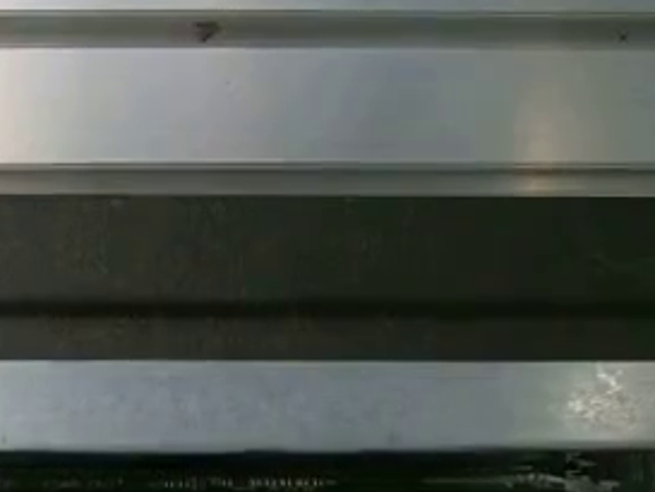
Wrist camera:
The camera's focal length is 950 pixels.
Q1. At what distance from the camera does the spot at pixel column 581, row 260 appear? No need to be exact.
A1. About 7 centimetres.

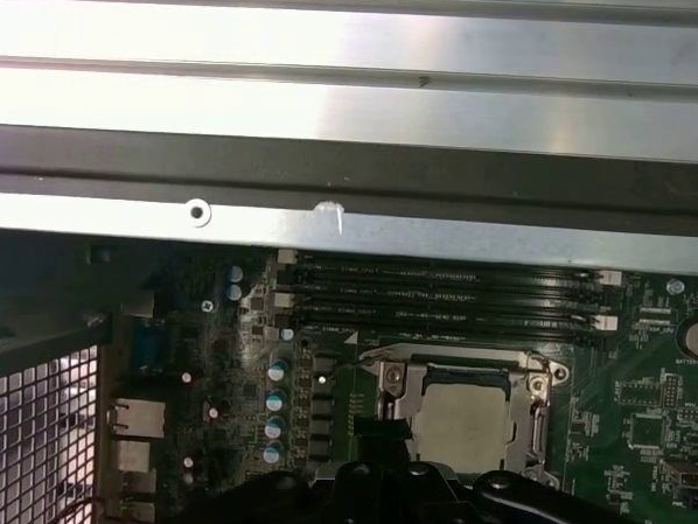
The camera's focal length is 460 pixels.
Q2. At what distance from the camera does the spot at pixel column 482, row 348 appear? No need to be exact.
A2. About 23 centimetres.

